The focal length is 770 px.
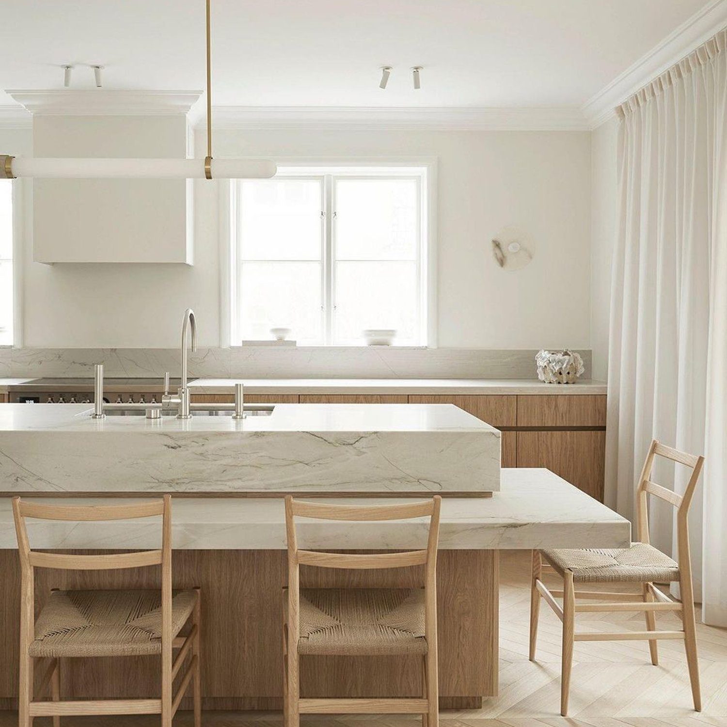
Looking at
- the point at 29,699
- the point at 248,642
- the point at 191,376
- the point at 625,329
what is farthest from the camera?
the point at 191,376

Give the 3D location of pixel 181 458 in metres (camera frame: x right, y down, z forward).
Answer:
(-0.57, 0.30, 2.40)

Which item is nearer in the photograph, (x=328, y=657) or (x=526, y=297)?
(x=328, y=657)

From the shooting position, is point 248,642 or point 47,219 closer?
point 248,642

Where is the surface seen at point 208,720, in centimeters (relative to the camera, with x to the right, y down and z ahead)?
(-50, 116, 252)

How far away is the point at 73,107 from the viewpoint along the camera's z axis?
178 inches

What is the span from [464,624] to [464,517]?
0.44 metres

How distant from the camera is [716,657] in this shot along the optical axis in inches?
119

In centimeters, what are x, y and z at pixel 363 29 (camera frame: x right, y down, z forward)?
(0, -154, 355)

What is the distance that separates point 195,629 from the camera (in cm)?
232

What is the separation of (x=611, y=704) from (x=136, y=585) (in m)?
1.65

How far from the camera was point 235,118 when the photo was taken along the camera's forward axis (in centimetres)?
489

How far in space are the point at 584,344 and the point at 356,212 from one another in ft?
5.72

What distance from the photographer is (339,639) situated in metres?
2.06

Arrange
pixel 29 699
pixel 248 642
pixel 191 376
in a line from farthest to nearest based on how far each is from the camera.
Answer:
pixel 191 376, pixel 248 642, pixel 29 699

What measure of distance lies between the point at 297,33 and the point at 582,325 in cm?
264

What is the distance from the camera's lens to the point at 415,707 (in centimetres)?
207

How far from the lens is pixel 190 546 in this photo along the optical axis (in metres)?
2.20

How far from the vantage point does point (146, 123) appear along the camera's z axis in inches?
180

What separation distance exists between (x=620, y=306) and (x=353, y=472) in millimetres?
2493

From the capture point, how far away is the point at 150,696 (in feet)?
8.16

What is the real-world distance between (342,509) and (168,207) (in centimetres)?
315

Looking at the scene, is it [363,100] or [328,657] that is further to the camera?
[363,100]
